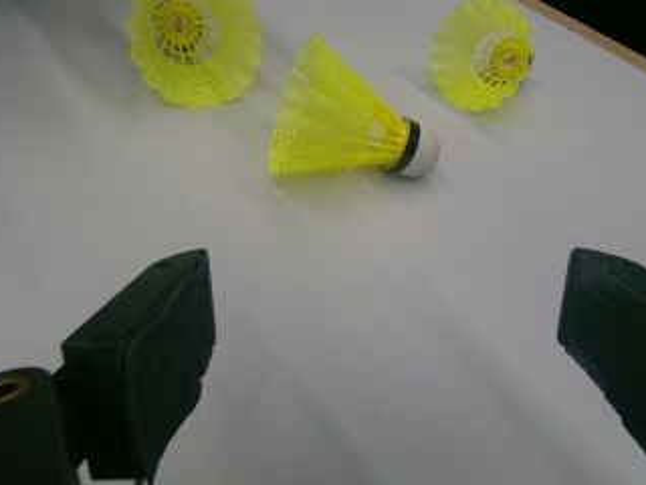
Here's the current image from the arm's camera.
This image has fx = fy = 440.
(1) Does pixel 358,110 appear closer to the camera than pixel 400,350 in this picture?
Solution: no
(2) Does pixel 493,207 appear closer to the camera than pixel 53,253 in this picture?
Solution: no
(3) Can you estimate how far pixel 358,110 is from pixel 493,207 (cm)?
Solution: 8.9 cm
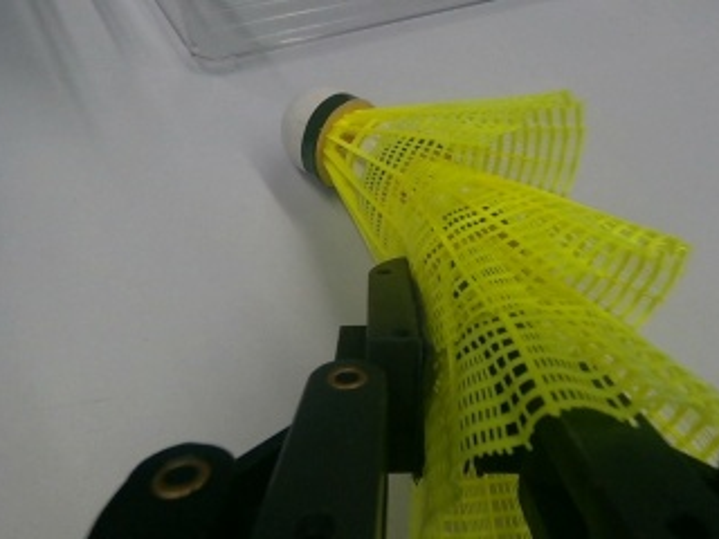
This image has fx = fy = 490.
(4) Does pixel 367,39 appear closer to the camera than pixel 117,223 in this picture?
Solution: no
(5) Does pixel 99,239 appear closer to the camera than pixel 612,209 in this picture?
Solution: yes
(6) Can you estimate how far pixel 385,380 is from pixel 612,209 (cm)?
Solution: 12.9 cm
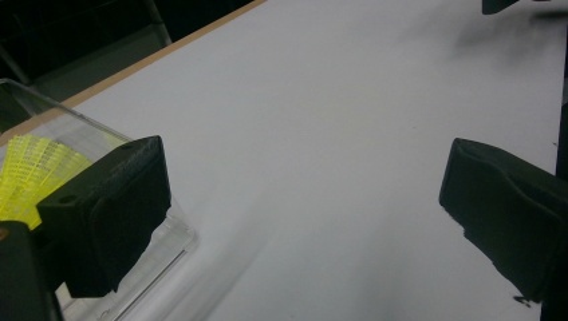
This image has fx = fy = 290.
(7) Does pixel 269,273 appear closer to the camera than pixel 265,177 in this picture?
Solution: yes
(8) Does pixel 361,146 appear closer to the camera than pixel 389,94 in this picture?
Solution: yes
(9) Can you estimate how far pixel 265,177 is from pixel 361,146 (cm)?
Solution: 8.2 cm
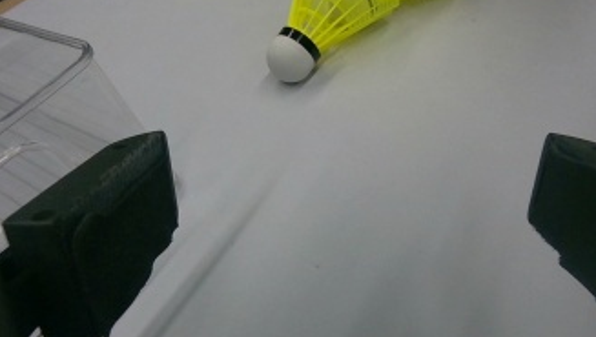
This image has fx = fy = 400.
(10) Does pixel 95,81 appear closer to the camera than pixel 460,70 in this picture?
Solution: yes
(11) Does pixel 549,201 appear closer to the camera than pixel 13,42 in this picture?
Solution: yes
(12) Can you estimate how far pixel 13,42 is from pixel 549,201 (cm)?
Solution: 21.4 cm
